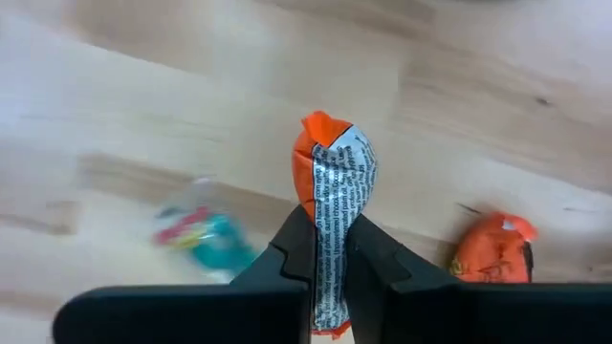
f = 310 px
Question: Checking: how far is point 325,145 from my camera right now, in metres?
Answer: 0.090 metres

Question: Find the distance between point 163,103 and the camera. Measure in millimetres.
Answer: 136 millimetres

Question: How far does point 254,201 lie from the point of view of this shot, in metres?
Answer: 0.145 metres

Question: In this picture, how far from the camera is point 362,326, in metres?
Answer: 0.077 metres

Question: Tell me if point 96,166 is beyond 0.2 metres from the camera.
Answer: no

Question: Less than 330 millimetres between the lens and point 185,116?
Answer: yes

